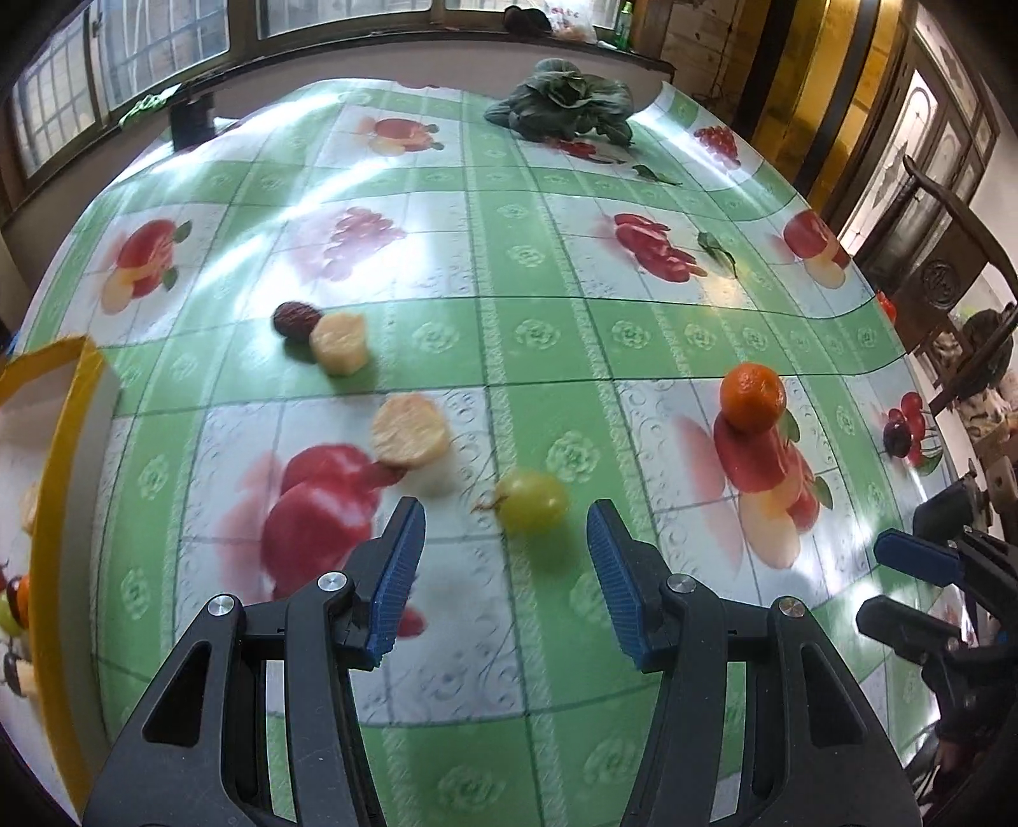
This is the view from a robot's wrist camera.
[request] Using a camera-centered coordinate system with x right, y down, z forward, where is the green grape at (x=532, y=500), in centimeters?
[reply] 1.0, 2.9, 13.3
